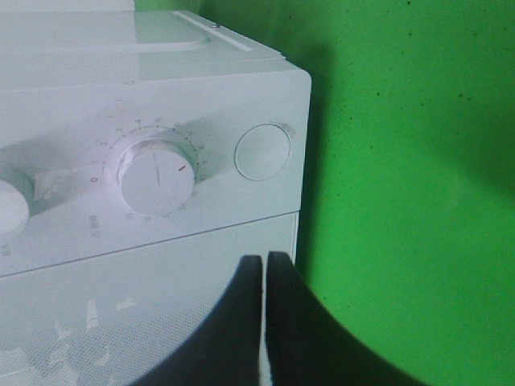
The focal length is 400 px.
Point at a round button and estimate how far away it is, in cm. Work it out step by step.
Pixel: (262, 150)
Opposite edges: (240, 174), (284, 129)
Span in pixels = √((284 - 240)² + (174 - 129)²) = 63 px
Real span ≈ 3.6 cm
Distance = focal length × real span / span in pixels = 400 × 3.6 / 63 = 22.9 cm
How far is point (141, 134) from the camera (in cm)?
20.0
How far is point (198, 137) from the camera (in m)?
0.213
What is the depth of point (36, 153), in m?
0.187
